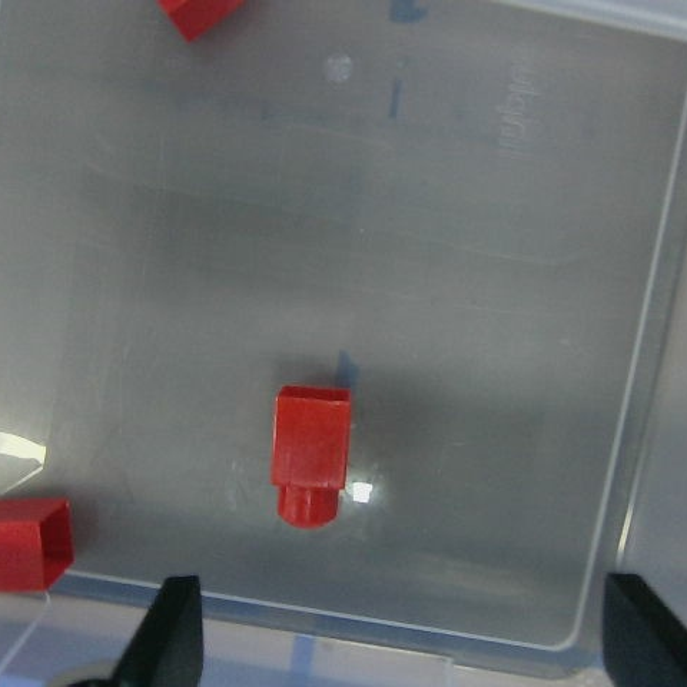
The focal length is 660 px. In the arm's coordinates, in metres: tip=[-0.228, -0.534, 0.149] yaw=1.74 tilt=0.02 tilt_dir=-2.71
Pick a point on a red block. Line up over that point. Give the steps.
Red block: at (12, 544)
Going straight down, the gripper lands at: (382, 442)
Error right in the image ≈ -0.154 m
Error up in the image ≈ -0.034 m
Image right, in the arm's axes = (cos(yaw), sin(yaw)) = (cos(1.74), sin(1.74)) = (-0.168, 0.986)
Image up, in the arm's axes = (-sin(yaw), cos(yaw)) = (-0.986, -0.168)
Move = error right * image right + error up * image up = -0.154 * (-0.168, 0.986) + (-0.034) * (-0.986, -0.168) = (0.059, -0.146) m
New position = tip + move = (-0.228, -0.534) + (0.059, -0.146) = (-0.169, -0.680) m
Distance to move = sqrt(0.059^2 + (-0.146)^2) = 0.157 m
Lined up already (within 0.02 m)? 0.157 >= 0.02, so no
